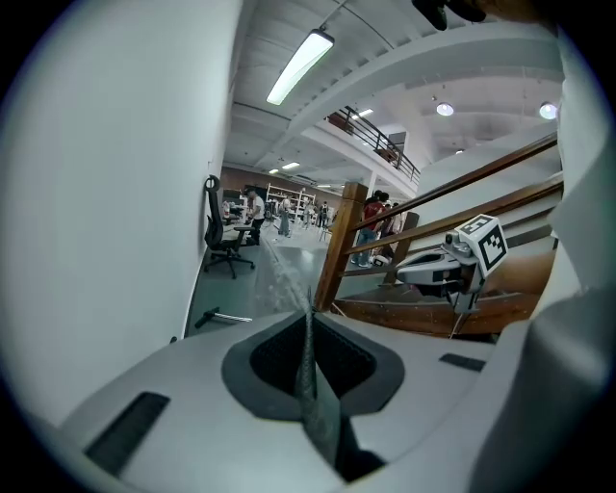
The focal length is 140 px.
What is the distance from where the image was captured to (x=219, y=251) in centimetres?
193.5

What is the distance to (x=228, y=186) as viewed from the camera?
15.501 ft

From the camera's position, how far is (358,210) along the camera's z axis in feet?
3.825

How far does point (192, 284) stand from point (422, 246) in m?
2.814

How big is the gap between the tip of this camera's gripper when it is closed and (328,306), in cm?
147.1

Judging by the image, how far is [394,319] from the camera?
0.895 meters

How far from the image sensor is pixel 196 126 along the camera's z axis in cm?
63.1

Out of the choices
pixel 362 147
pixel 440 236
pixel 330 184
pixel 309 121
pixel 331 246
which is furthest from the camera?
pixel 330 184

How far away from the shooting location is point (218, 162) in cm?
218.4

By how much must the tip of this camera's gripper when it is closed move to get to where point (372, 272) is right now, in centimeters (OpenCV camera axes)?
(46.7, 15.5, 88.6)

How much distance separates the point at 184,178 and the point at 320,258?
273.7 cm

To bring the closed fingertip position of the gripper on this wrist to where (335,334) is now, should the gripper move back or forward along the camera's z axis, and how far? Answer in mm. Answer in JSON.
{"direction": "back", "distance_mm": 32}

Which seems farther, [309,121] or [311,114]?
[309,121]

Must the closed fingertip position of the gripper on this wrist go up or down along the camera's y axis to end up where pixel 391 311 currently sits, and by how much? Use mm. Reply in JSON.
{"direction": "down", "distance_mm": 449}

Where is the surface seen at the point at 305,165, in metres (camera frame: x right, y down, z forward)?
(-0.073, -2.519, 4.321)

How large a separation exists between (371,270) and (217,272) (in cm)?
172.4

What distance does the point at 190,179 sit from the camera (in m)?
0.810

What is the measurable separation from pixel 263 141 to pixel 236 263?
3571mm

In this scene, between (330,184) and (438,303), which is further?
(330,184)

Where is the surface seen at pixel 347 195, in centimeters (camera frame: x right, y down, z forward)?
(33.8, -40.2, 116.7)

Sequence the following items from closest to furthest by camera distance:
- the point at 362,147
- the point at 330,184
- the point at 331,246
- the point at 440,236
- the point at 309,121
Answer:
the point at 331,246 < the point at 440,236 < the point at 309,121 < the point at 362,147 < the point at 330,184

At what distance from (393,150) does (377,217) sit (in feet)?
15.640

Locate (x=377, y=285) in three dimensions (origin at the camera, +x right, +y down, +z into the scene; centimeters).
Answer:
(122.4, 73.7, 234.5)

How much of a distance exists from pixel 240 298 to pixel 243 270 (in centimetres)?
58.9

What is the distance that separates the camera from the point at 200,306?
1.056m

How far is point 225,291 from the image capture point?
137.2 centimetres
